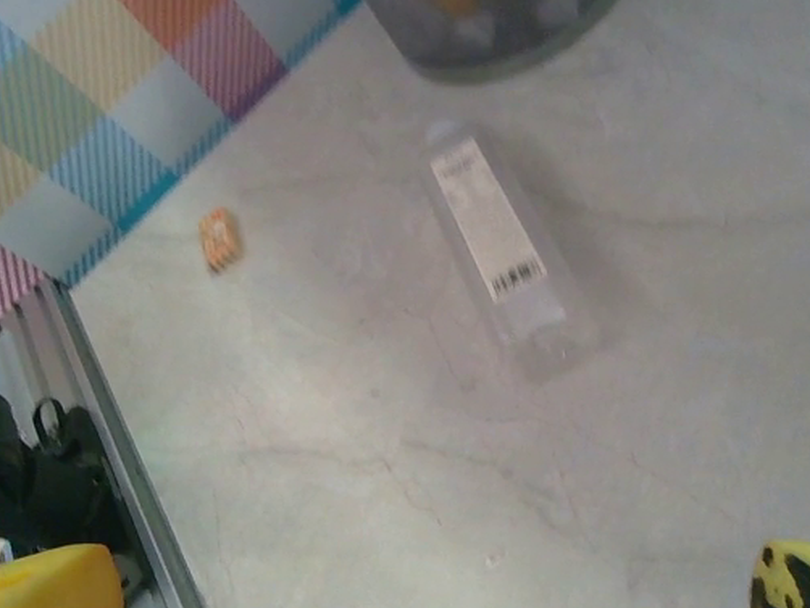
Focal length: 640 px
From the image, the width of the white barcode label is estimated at 3.3 cm.
